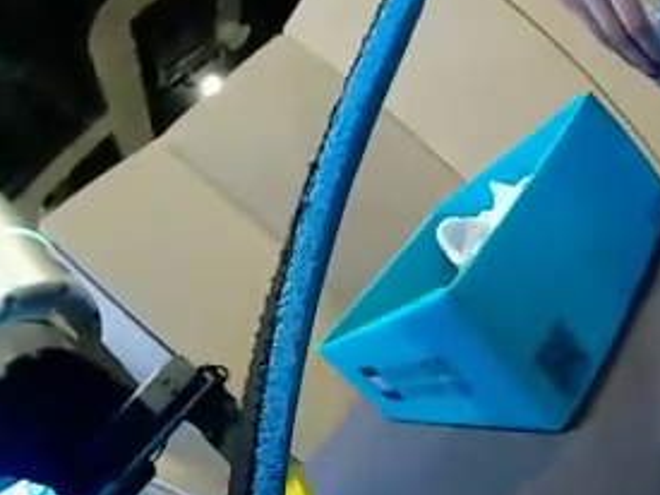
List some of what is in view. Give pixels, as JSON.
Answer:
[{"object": "insole", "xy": [325, 243]}]

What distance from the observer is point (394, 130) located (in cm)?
232.8

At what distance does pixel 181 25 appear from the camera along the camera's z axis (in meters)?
4.788

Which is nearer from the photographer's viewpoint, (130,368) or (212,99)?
(130,368)

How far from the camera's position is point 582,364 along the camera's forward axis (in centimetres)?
34.5

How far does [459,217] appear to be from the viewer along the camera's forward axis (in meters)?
0.725

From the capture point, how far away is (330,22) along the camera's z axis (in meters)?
2.225

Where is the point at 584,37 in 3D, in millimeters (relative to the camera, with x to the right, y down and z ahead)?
(1066, -943, 1813)

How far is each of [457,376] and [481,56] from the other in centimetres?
194.9

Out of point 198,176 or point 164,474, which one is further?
point 198,176

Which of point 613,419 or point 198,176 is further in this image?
point 198,176

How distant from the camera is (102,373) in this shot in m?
0.198

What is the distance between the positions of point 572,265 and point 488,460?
175 mm

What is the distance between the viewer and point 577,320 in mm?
354

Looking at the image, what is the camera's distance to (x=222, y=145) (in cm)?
216.0

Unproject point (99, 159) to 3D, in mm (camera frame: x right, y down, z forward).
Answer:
(-2479, -1085, 5174)

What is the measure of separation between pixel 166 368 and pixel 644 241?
41.8 cm

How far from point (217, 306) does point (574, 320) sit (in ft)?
5.285
